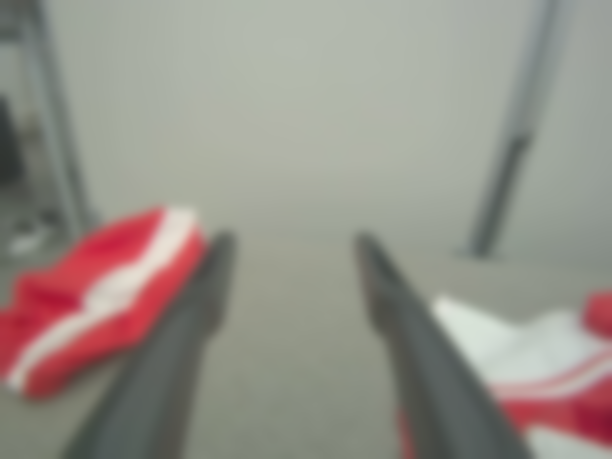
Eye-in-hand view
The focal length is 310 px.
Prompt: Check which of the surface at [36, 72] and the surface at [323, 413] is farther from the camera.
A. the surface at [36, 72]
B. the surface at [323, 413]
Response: A. the surface at [36, 72]

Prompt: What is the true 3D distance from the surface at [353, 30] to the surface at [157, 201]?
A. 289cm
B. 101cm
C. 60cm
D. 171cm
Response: C. 60cm

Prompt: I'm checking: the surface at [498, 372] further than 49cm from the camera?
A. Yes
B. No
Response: B. No

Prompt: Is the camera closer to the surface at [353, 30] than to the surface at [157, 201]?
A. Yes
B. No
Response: A. Yes

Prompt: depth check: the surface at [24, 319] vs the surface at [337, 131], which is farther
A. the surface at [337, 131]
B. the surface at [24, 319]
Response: A. the surface at [337, 131]

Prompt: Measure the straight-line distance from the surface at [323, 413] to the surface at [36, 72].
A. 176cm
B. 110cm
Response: B. 110cm

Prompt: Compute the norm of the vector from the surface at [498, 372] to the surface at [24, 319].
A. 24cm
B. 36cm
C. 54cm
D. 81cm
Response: B. 36cm

